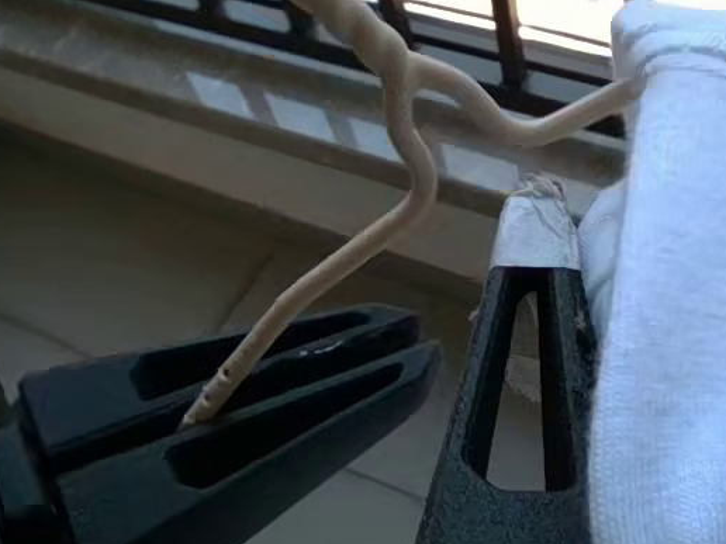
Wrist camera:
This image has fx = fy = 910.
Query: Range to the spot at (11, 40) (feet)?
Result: 3.8
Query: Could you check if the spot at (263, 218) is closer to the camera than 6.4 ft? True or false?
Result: True.
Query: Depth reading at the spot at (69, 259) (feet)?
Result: 4.3
